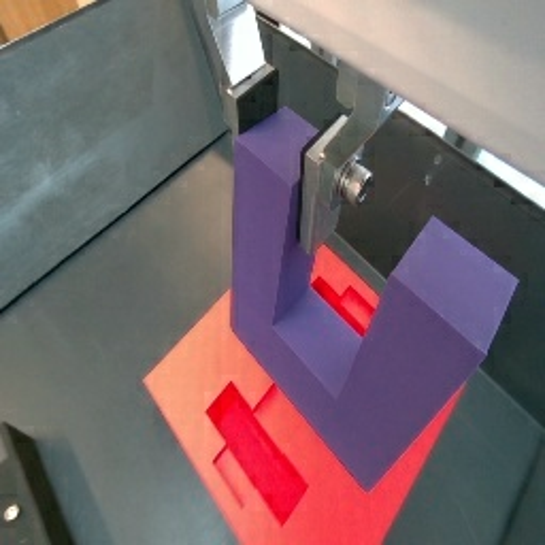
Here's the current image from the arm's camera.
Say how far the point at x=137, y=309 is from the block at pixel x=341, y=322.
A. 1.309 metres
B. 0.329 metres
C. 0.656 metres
B
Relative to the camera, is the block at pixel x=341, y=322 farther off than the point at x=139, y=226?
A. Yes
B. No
B
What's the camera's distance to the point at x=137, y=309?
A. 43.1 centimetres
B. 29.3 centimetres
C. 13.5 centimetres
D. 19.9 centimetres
A
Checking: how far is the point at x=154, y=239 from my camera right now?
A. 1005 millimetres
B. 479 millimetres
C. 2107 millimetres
B
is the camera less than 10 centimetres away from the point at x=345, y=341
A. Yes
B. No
B
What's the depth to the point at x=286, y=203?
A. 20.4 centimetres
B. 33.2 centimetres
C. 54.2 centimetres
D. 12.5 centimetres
D
